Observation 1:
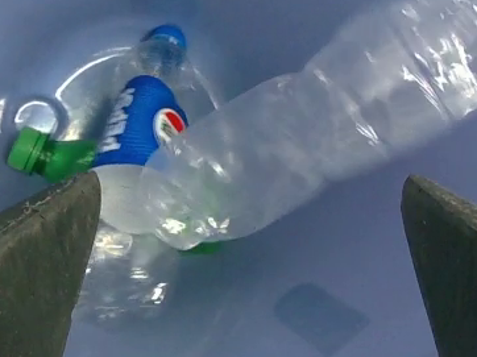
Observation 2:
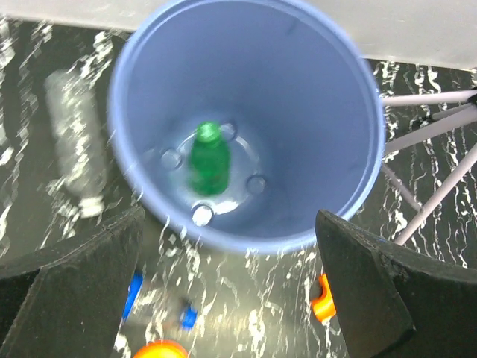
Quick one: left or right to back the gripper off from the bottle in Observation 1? left
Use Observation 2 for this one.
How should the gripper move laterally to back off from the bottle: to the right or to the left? right
